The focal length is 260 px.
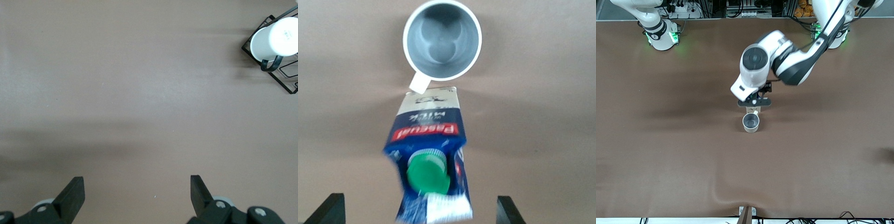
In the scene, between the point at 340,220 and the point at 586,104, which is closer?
the point at 340,220

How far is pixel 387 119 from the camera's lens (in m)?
0.391

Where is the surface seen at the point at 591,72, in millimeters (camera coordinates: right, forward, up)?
(207, 376, 57)

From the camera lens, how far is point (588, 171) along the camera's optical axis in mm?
426

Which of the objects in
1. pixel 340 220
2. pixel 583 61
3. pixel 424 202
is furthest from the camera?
pixel 583 61

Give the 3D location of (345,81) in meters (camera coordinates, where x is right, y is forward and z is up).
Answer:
(-0.148, 0.372, 0.044)

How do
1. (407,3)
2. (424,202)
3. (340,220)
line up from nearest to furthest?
(340,220) < (424,202) < (407,3)

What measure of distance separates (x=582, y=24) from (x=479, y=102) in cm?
17.5

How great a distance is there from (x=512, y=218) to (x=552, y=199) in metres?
0.363

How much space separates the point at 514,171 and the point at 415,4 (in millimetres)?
295

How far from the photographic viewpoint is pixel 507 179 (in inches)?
16.82

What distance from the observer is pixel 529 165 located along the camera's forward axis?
0.420m

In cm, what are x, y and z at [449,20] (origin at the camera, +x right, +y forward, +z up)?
(0.3, 34.5, 12.2)

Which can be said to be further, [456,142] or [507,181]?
[507,181]

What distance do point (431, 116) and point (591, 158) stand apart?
1.004ft

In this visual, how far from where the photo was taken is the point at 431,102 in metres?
0.294

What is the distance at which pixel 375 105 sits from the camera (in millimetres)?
384

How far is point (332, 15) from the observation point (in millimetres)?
343

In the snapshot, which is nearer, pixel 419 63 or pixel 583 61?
pixel 419 63

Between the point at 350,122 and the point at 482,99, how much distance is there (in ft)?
0.671

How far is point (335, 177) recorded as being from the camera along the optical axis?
1.378 ft

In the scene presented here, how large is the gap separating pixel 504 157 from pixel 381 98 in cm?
21.3

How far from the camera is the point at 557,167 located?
422mm
